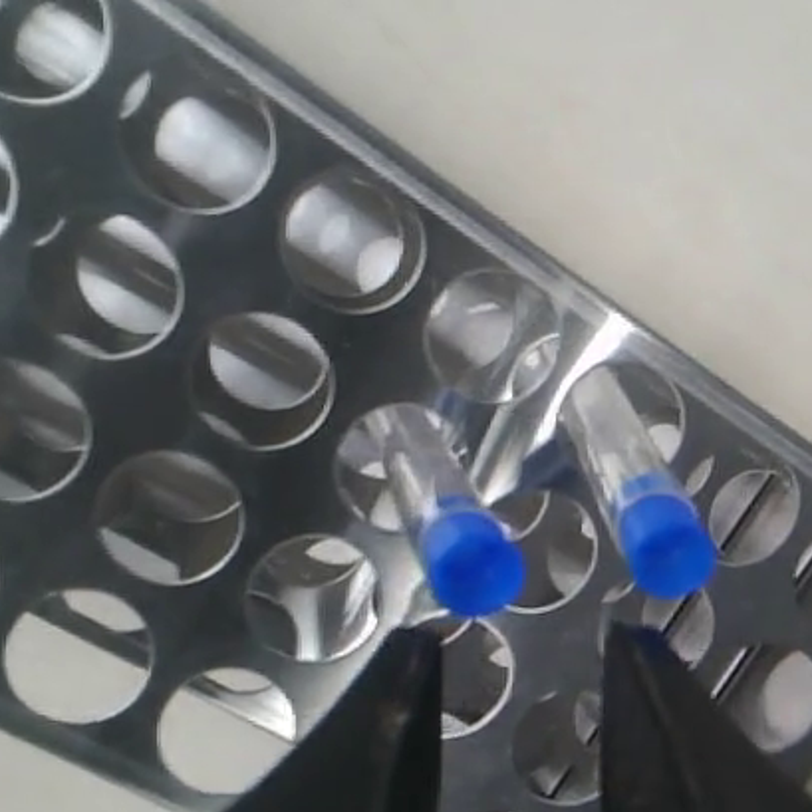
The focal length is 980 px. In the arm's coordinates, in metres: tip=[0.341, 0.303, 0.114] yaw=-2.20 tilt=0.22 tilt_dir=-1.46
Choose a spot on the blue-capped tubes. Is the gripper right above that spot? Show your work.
Blue-capped tubes: at (471, 558)
Where the gripper would land: (438, 456)
Gap right in the picture ≈ -0.006 m, after correcting for the viewing angle (in raw pixels, the point is right of the landing spot)
Gap up in the picture ≈ 0.014 m, after correcting for the viewing angle (in raw pixels, the point is below the landing spot)
Picture right, in the arm's axes = (cos(yaw), sin(yaw)) = (cos(-2.20), sin(-2.20)) = (-0.589, -0.808)
Picture up, in the arm's axes = (-sin(yaw), cos(yaw)) = (0.808, -0.589)
Move = gap right × picture right + gap up × picture up = -0.006 × (-0.589, -0.808) + 0.014 × (0.808, -0.589) = (0.015, -0.003) m
Target = tip + move = (0.341, 0.303) + (0.015, -0.003) = (0.356, 0.300) m
Length of the move = √(0.015² + (-0.003)²) = 0.015 m
Lined up (within 0.02 m)? 0.015 < 0.02, so yes
